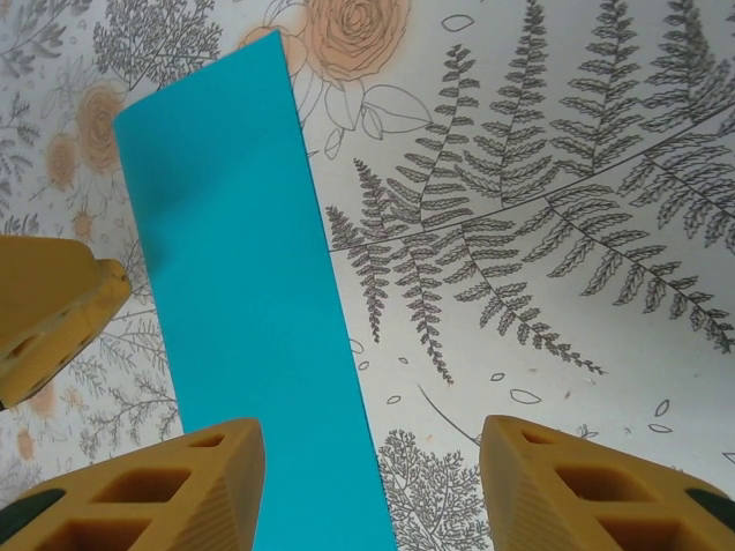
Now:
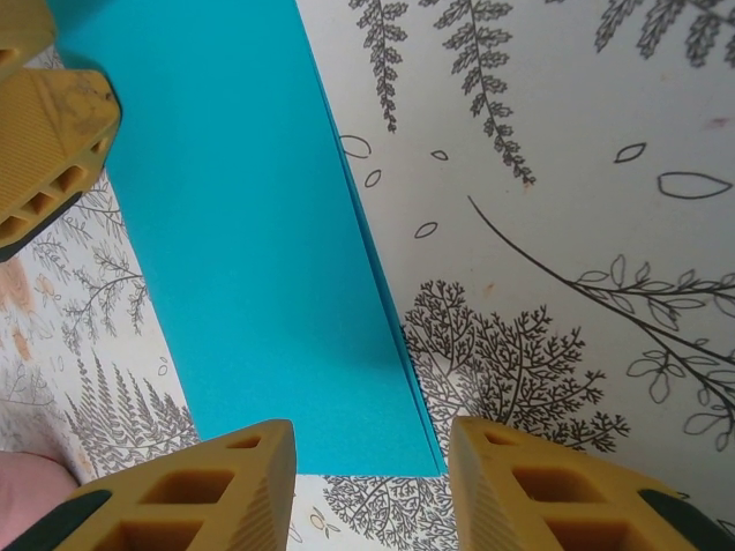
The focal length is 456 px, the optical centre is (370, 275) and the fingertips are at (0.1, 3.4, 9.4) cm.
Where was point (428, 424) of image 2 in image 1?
[391, 522]
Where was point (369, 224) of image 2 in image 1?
[362, 390]
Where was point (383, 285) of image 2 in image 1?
[369, 428]
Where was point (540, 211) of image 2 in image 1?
[456, 399]
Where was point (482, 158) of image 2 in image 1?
[426, 366]
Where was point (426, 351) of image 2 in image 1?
[391, 473]
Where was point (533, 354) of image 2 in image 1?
[454, 478]
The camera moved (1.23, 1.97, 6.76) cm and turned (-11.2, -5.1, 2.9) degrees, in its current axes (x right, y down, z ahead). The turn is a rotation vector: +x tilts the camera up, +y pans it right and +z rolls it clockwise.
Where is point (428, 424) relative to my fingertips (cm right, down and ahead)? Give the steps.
In image 1: (391, 522)
Lens distortion: small
With the camera's turn undone = (391, 522) rotated by (11.2, 5.1, -2.9) degrees = (438, 416)
Shift in x = 438 - 428 = 10 px
Pixels from centre = 438 - 370 = 68 px
Depth = (focal length * move right - pixels from centre * move ahead) / shift = (456 * 1.23 - 68 * 6.76) / 10 = (560.88 - 459.68) / 10 = 101.2 / 10 = 10.1 cm
Right of the camera = (x - centre x) * depth / focal length = (428 - 370) * 10.1 / 456 = 1.3 cm
Down from the camera = (y - centre y) * depth / focal length = (424 - 275) * 10.1 / 456 = 3.3 cm
Offset = (right, down, depth) - fingertips = (1.3, 3.3, 10.1) - (0.1, 3.4, 9.4) = (1.2, -0.1, 0.7) cm
Is that point where the fingertips would close? maybe
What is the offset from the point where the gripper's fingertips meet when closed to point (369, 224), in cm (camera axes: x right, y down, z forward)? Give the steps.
In image 1: (362, 390)
Lens distortion: small
With the camera's turn undone = (362, 390) rotated by (11.2, 5.1, -2.9) degrees = (406, 298)
Shift in y = 298 - 224 = 74 px
Pixels from centre = 298 - 275 = 23 px
Depth = (focal length * move down - pixels from centre * move ahead) / shift = (456 * 1.97 - 23 * 6.76) / 74 = (898.32 - 155.48) / 74 = 742.84 / 74 = 10.0 cm
Right of the camera = (x - centre x) * depth / focal length = (369 - 370) * 10.0 / 456 = 0.0 cm
Down from the camera = (y - centre y) * depth / focal length = (224 - 275) * 10.0 / 456 = -1.1 cm
Offset = (right, down, depth) - fingertips = (0.0, -1.1, 10.0) - (0.1, 3.4, 9.4) = (-0.1, -4.5, 0.6) cm
Is that point where the fingertips would close? no
